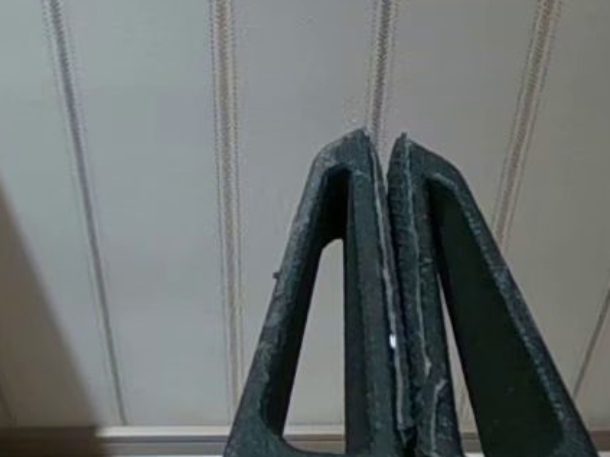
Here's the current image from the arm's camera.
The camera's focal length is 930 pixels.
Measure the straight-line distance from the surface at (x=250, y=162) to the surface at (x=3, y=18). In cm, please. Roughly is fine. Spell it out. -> seventeen centimetres
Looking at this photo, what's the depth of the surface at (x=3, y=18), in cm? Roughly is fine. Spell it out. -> fifty-three centimetres
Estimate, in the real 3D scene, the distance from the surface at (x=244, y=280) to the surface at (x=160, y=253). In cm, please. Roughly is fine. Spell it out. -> six centimetres
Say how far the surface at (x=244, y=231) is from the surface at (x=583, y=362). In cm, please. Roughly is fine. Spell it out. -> twenty-eight centimetres
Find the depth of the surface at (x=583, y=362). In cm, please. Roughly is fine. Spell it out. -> seventy centimetres
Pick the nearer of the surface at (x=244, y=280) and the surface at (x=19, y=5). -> the surface at (x=19, y=5)
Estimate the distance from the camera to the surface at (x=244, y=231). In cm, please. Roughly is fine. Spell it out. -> sixty-three centimetres
